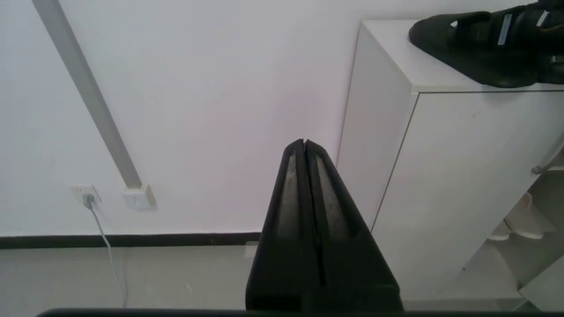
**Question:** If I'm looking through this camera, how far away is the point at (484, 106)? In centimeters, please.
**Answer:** 28.0

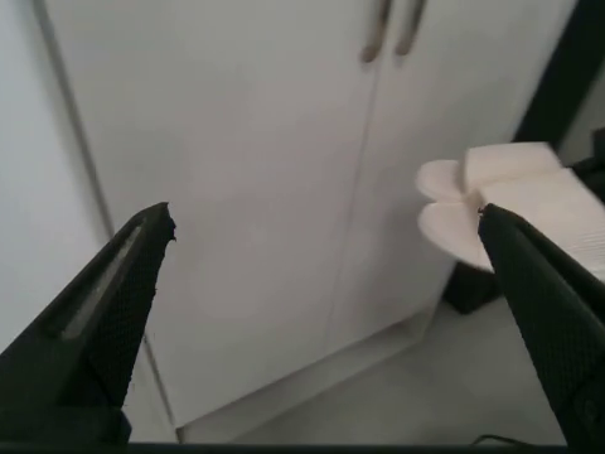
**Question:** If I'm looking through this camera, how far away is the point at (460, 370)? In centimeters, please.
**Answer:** 71.5

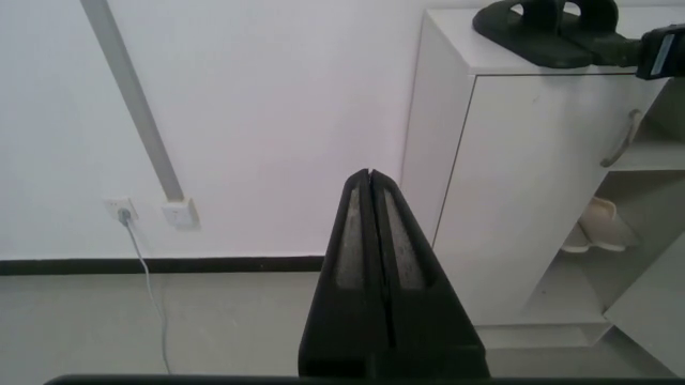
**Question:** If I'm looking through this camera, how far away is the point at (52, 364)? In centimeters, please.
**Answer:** 72.6

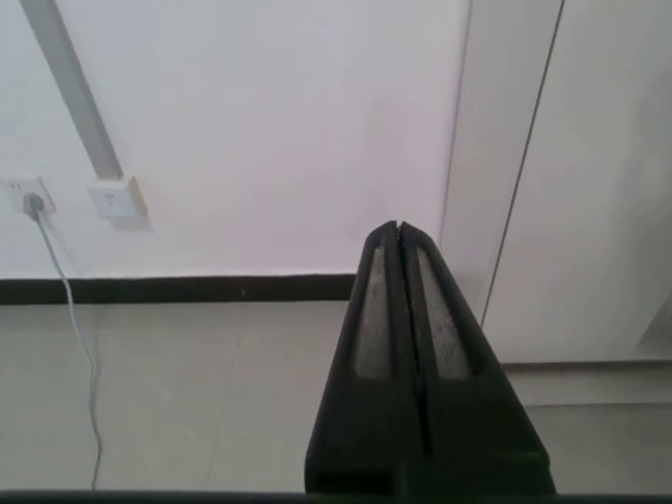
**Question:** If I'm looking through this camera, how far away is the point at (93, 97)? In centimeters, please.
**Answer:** 56.3

